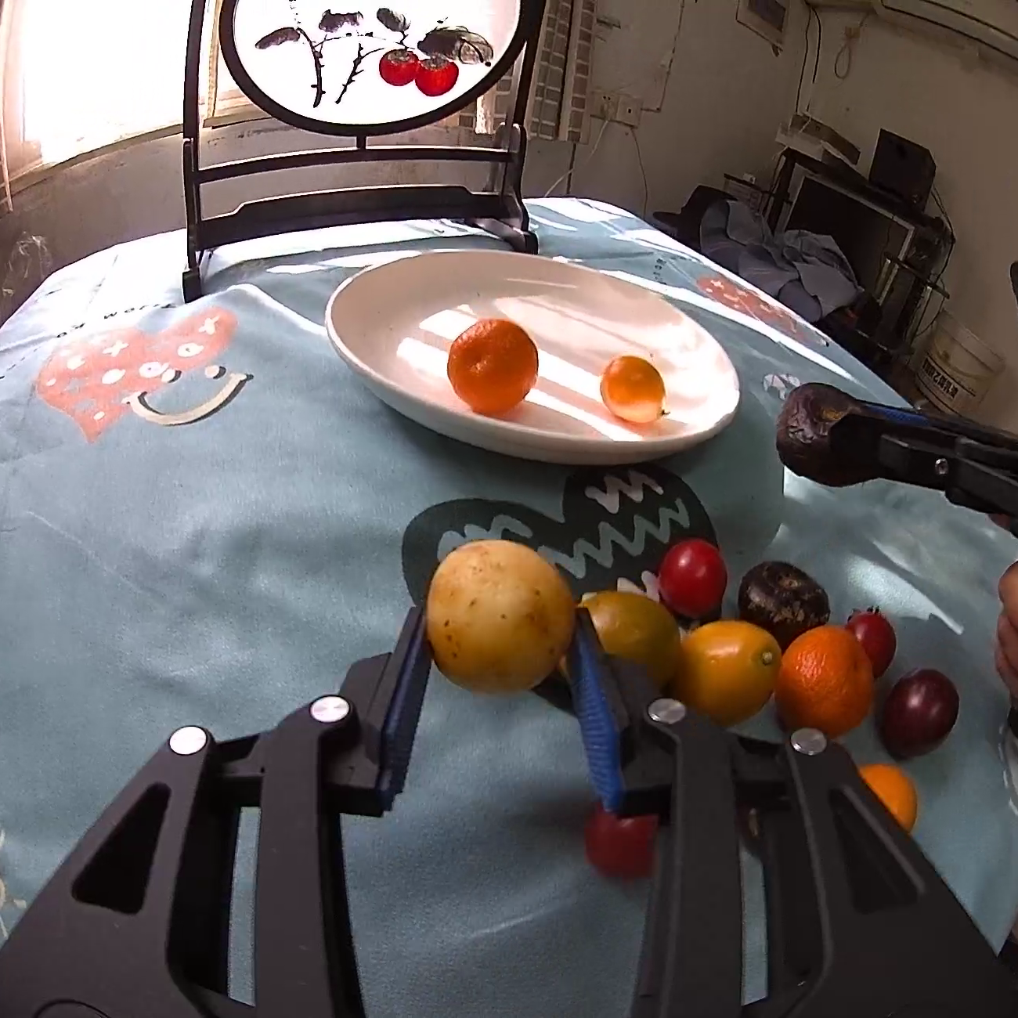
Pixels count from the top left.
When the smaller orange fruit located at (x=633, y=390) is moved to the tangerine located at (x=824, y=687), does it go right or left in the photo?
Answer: Right
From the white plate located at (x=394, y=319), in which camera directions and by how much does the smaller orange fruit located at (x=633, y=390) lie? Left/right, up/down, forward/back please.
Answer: Right by 13.9 cm, then down by 6.2 cm, then back by 6.1 cm
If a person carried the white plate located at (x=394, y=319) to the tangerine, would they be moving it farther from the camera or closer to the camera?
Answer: Closer
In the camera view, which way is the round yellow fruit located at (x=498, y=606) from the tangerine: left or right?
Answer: Left
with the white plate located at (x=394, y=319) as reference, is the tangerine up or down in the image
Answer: Down
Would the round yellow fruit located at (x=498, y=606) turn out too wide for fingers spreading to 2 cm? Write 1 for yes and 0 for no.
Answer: 1
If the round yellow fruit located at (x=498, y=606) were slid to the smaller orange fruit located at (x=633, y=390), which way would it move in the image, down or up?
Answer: Up
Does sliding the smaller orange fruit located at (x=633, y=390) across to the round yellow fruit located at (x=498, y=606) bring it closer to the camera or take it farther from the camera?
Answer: Closer
